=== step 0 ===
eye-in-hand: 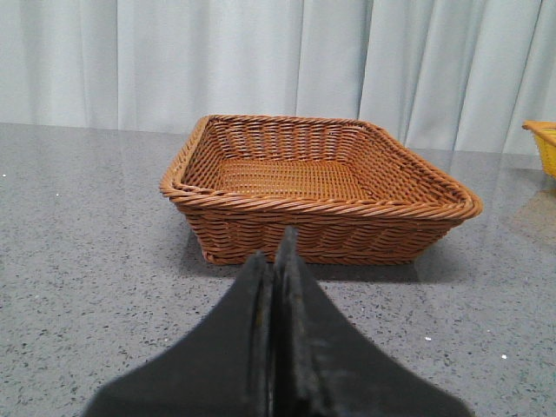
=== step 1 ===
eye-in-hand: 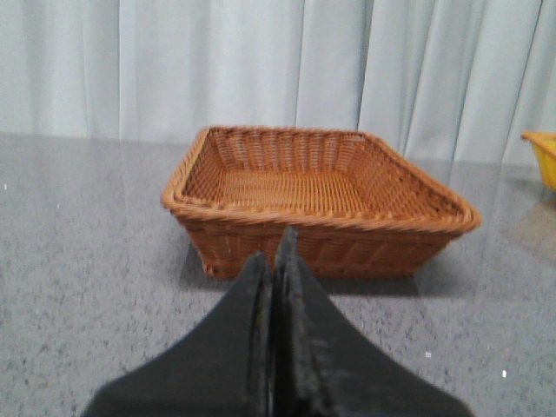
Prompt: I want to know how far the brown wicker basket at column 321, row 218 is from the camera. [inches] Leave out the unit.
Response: 11.6

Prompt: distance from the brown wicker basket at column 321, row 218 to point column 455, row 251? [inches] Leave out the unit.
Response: 7.6

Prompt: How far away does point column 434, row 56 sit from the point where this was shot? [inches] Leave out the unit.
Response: 29.5

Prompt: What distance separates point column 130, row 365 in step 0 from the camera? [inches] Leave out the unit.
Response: 9.1

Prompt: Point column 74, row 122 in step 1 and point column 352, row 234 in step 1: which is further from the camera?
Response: point column 74, row 122 in step 1

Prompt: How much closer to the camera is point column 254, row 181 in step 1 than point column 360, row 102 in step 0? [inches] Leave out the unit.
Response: 8.2

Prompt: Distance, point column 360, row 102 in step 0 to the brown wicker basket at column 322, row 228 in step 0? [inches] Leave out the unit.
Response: 20.0

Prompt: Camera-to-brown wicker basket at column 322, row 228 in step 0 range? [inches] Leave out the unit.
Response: 12.1

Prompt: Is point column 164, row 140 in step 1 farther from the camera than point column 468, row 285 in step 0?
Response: yes

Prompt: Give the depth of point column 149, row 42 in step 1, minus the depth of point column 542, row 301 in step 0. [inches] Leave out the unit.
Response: 15.9

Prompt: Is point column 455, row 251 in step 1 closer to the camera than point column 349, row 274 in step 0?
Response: no

